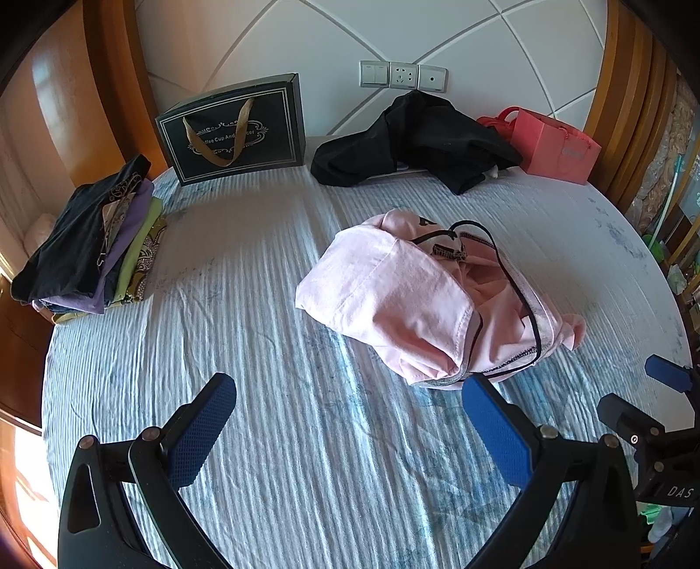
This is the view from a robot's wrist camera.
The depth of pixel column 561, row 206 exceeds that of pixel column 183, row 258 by 7.6 centimeters.
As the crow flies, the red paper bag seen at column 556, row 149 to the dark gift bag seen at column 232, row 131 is 72.2 centimeters.
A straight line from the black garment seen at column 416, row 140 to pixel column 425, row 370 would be 38.9 centimeters long.
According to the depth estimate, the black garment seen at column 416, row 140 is 40.1 centimeters from the camera.
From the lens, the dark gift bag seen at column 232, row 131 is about 39.5 centimeters away.
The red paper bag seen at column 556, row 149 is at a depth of 43.2 centimeters.
